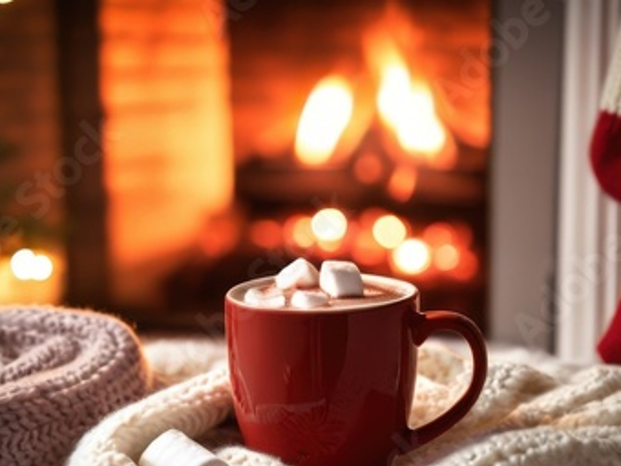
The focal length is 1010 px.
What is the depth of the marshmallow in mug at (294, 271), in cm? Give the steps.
Opposite edges: (275, 276), (319, 276)
Real span: about 2.7 cm
Apparent span = 319 - 275 = 44 px
Distance = focal length * real span / apparent span = 1010 * 2.7 / 44 = 62.0 cm
